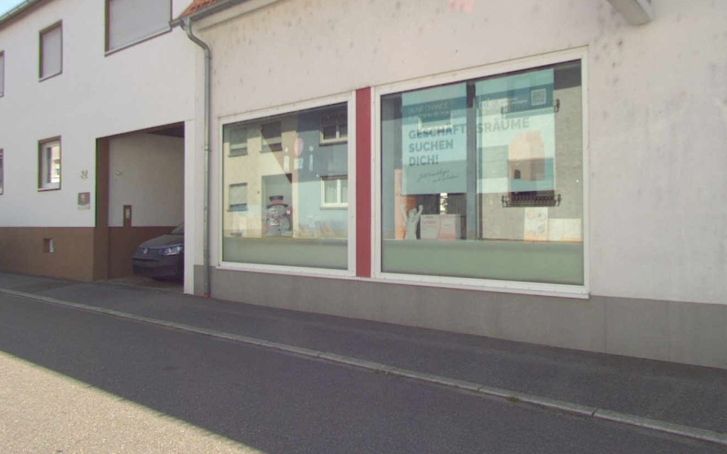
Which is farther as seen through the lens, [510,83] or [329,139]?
[329,139]

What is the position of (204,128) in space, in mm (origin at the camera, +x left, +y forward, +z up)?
(3048, 10421, 1834)

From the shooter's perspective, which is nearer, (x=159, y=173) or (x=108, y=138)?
(x=108, y=138)

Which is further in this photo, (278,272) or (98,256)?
(98,256)

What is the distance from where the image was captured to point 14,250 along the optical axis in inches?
624

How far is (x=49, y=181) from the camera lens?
15.2m

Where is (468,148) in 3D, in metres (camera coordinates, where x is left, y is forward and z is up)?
(-1.35, 7.17, 0.99)

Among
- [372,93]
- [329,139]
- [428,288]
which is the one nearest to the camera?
[428,288]

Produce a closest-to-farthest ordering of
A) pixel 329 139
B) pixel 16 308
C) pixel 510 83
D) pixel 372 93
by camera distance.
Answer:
1. pixel 510 83
2. pixel 372 93
3. pixel 16 308
4. pixel 329 139

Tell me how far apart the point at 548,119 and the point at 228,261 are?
621 cm

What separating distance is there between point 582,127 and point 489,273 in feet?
6.66

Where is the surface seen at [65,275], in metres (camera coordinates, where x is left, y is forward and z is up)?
(7.57, 13.84, -1.22)

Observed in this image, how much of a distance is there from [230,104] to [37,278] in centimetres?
890

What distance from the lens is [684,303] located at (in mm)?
5614

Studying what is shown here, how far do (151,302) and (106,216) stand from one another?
4.00 metres

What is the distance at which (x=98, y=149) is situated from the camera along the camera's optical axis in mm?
13076

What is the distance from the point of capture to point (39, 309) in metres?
10.1

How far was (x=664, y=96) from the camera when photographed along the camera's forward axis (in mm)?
5694

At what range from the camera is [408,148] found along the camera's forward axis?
7696 mm

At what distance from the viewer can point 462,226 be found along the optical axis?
7320 mm

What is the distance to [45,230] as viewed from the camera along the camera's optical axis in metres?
14.6

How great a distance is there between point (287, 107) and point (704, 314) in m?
6.40

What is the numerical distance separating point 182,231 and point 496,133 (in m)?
8.89
